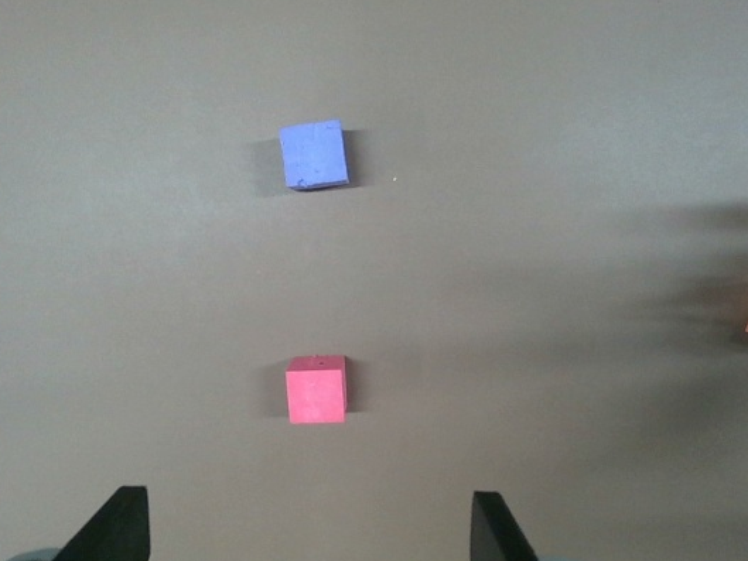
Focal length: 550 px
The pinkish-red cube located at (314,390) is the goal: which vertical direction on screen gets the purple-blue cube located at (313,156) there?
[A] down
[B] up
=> A
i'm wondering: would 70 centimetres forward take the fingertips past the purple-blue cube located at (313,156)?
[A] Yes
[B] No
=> A
